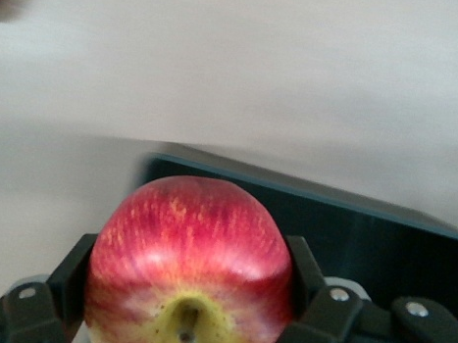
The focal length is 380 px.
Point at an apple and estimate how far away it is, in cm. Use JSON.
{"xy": [190, 266], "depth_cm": 11.4}
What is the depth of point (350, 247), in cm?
41.3
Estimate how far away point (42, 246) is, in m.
0.393
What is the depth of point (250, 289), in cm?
11.7
